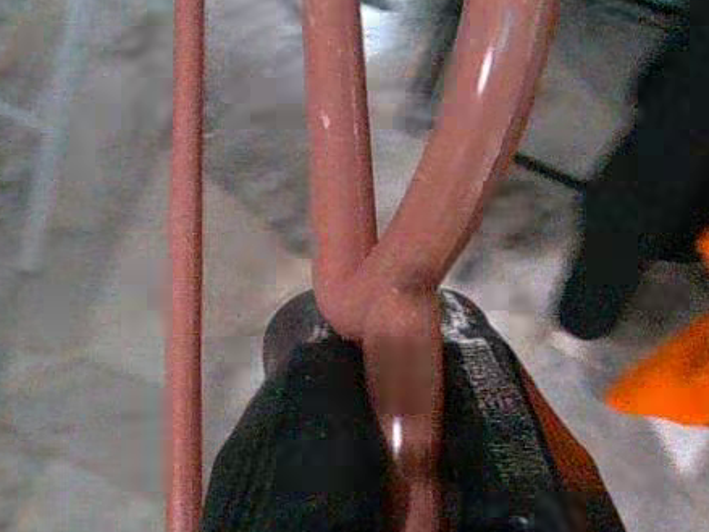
Depth of pixel column 488, row 345 from the viewer?
Depth: 73 mm.

I'd like the distance from the camera to pixel column 415, row 259.
The depth is 63 mm.

Estimate the distance between the camera and pixel column 566, row 437.
Its depth is about 64 mm.

Of pixel column 113, row 513 and pixel column 459, row 240, which one is farther from the camera?
Pixel column 113, row 513, I'd say.

